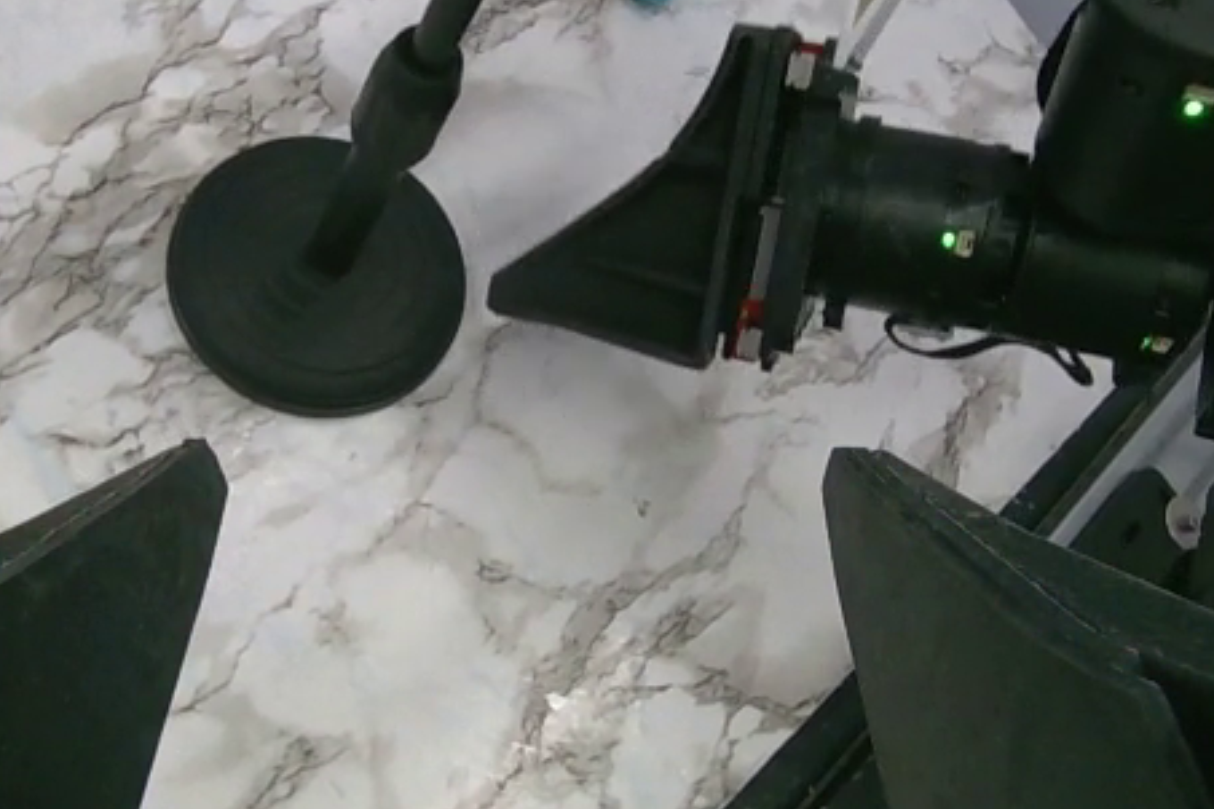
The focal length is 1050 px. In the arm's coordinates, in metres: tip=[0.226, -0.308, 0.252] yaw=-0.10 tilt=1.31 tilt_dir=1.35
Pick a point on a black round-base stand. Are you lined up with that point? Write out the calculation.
Black round-base stand: at (306, 344)
Going straight down, the gripper lands at: (263, 661)
Error right in the image ~ -0.001 m
Error up in the image ~ 0.106 m
Image right, in the arm's axes = (cos(yaw), sin(yaw)) = (cos(-0.10), sin(-0.10)) = (0.995, -0.100)
Image up, in the arm's axes = (-sin(yaw), cos(yaw)) = (0.100, 0.995)
Move = error right * image right + error up * image up = -0.001 * (0.995, -0.100) + 0.106 * (0.100, 0.995) = (0.010, 0.106) m
New position = tip + move = (0.226, -0.308) + (0.010, 0.106) = (0.236, -0.202) m
Distance to move = sqrt(0.010**2 + 0.106**2) = 0.106 m
Lined up (within 0.02 m)? 0.106 >= 0.02, so no
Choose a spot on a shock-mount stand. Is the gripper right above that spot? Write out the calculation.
Shock-mount stand: at (312, 253)
Going straight down, the gripper lands at: (263, 661)
Error right in the image ~ -0.004 m
Error up in the image ~ 0.137 m
Image right, in the arm's axes = (cos(yaw), sin(yaw)) = (cos(-0.10), sin(-0.10)) = (0.995, -0.100)
Image up, in the arm's axes = (-sin(yaw), cos(yaw)) = (0.100, 0.995)
Move = error right * image right + error up * image up = -0.004 * (0.995, -0.100) + 0.137 * (0.100, 0.995) = (0.010, 0.137) m
New position = tip + move = (0.226, -0.308) + (0.010, 0.137) = (0.236, -0.171) m
Distance to move = sqrt(0.010**2 + 0.137**2) = 0.137 m
Lined up (within 0.02 m)? 0.137 >= 0.02, so no
